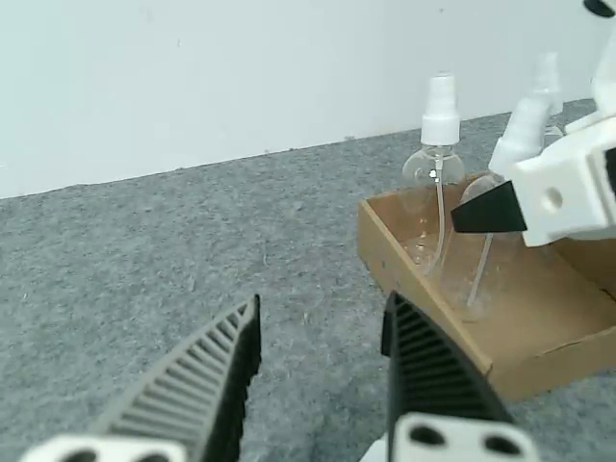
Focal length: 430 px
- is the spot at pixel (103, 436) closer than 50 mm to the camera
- No
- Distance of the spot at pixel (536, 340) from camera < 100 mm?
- No
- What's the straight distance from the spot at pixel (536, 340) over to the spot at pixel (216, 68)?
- About 335 mm
